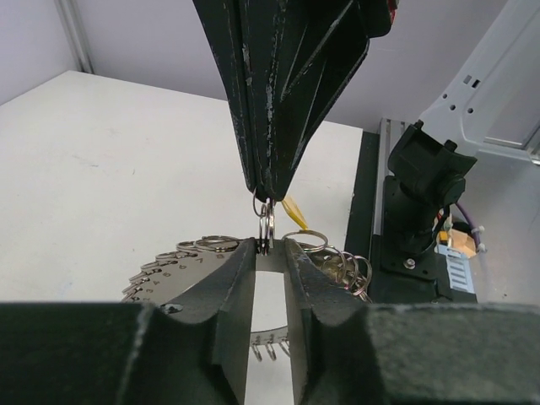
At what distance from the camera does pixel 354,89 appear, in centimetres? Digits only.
69.4
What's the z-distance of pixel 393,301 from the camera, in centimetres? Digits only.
39.2
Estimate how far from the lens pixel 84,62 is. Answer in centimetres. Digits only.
80.1
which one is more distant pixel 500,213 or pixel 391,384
pixel 500,213
